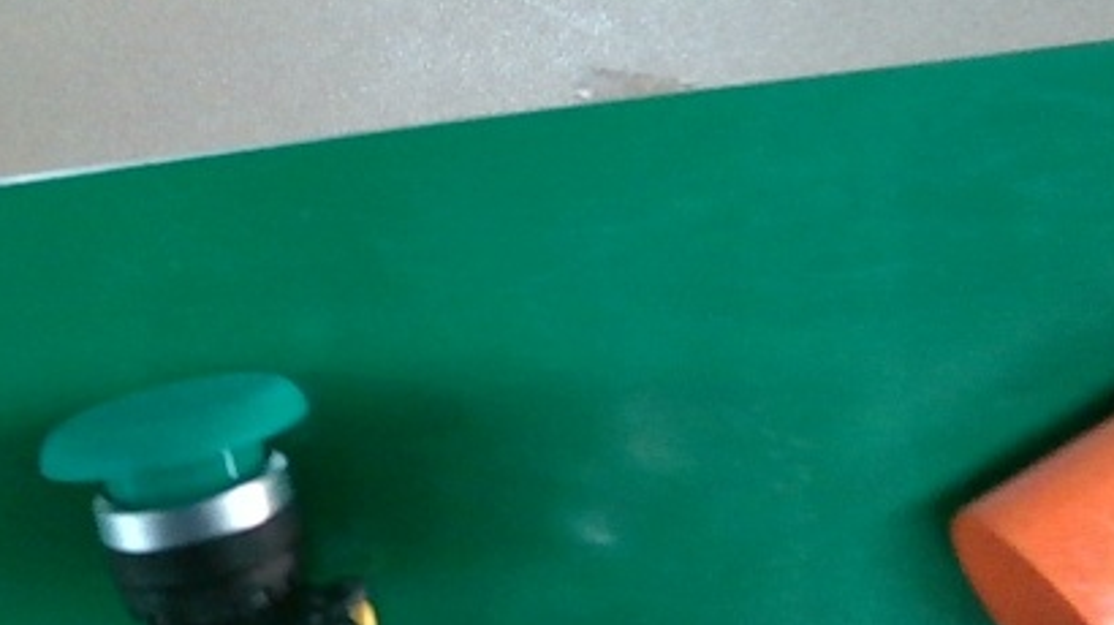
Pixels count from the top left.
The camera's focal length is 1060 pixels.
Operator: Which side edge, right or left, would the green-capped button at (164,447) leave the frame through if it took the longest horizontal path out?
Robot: right
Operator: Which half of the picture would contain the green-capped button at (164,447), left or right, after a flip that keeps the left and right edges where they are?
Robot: left
